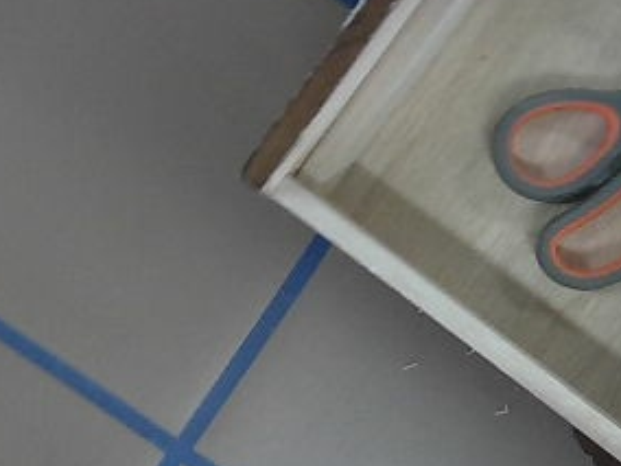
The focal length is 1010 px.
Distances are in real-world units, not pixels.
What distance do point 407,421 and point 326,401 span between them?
0.04 meters

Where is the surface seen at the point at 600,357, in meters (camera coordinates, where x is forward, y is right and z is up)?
(0.405, 0.117, -0.050)

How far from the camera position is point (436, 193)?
1.342ft

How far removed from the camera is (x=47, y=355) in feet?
1.71

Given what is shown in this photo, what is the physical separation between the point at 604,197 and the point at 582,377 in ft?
0.24

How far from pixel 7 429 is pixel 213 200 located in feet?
0.53

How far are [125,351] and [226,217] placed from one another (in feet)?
0.28

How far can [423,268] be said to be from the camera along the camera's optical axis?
1.345 ft

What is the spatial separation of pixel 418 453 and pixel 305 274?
4.27 inches

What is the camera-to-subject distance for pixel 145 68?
51.9 centimetres

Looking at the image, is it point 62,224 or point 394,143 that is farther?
point 62,224

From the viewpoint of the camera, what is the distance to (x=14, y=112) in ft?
1.71

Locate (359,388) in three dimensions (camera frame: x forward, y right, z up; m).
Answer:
(0.514, 0.025, -0.079)

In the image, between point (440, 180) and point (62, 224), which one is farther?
point (62, 224)

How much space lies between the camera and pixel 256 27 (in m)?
0.52

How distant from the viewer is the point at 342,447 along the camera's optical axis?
51.5 centimetres

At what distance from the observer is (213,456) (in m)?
0.52

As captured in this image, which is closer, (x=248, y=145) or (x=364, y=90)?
(x=364, y=90)

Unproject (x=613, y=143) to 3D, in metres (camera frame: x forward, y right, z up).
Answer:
(0.398, 0.119, 0.035)

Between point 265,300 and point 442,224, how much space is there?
0.448 feet

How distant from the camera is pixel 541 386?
1.185 ft
